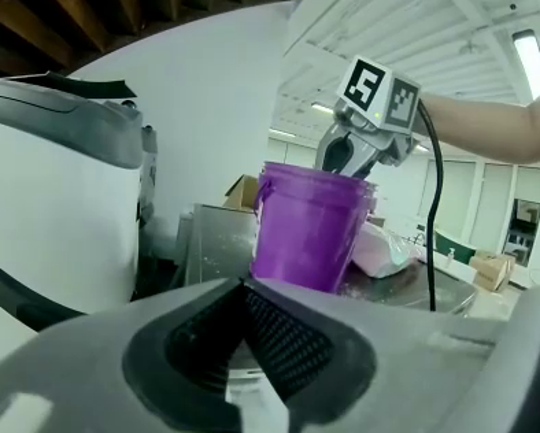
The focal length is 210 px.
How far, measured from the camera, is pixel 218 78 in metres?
1.269

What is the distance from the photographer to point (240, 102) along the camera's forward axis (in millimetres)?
1417

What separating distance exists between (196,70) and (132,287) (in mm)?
1448

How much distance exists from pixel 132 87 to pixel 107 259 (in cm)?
137.0

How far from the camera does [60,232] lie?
0.210 metres

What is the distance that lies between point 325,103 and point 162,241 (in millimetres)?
3813

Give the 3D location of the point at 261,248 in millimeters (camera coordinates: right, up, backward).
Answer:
(-12, -44, -282)

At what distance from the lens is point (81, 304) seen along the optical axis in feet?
0.828

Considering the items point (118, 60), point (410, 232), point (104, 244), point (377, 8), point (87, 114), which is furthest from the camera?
point (410, 232)

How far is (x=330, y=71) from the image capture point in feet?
8.195

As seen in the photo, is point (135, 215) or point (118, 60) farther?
point (118, 60)

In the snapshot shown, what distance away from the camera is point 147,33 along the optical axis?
90.0cm

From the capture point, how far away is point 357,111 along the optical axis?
235 mm

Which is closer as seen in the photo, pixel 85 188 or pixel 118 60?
pixel 85 188

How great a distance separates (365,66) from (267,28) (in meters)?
1.707

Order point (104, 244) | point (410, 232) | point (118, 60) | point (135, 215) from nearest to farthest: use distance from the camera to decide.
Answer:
point (104, 244), point (135, 215), point (118, 60), point (410, 232)

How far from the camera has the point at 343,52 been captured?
1999 mm

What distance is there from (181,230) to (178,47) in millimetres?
1279

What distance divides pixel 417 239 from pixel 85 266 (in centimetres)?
636.3

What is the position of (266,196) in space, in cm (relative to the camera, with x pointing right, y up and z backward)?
(-0.4, 2.5, -26.5)

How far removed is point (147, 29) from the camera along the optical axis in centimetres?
88.6

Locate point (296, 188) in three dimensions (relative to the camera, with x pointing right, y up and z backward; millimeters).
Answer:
(31, 31, -235)

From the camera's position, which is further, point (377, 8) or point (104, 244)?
point (377, 8)
